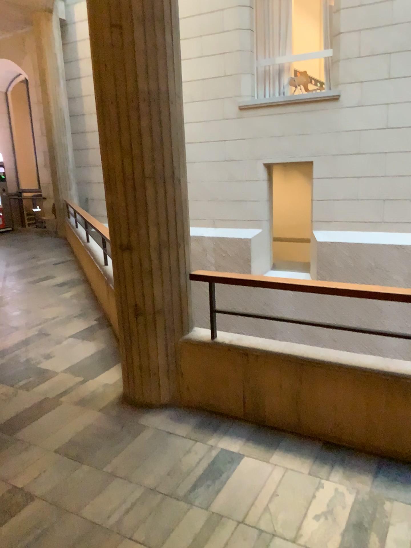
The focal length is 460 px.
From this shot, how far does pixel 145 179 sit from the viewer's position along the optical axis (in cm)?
274

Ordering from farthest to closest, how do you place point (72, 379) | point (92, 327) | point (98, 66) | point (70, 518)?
point (92, 327) > point (72, 379) > point (98, 66) > point (70, 518)

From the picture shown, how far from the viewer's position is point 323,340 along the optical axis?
8.73ft

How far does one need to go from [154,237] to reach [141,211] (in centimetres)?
18

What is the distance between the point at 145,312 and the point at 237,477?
114cm

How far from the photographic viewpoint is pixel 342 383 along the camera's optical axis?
2.54 meters

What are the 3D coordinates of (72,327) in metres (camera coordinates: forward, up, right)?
(4.57, -0.60, -1.32)

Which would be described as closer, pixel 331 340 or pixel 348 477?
pixel 348 477

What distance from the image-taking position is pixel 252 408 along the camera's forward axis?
286cm

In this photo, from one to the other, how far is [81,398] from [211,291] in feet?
4.05

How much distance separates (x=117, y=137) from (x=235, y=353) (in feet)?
4.94

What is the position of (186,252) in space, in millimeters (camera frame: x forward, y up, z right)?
(3109, 105, -125)

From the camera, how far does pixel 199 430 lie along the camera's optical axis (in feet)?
9.23

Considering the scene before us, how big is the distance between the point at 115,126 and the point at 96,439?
1.88 metres

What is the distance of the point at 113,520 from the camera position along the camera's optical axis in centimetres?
213

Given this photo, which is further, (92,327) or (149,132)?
(92,327)

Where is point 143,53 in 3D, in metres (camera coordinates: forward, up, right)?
(2.59, 1.22, -0.35)

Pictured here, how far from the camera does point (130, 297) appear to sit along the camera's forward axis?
9.79ft

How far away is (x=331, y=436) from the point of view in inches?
104

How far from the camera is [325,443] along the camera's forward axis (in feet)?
8.67

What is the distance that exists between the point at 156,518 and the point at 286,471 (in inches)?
28.5

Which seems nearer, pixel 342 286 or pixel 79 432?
pixel 342 286

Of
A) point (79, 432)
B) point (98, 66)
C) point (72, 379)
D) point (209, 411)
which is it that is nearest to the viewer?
point (98, 66)
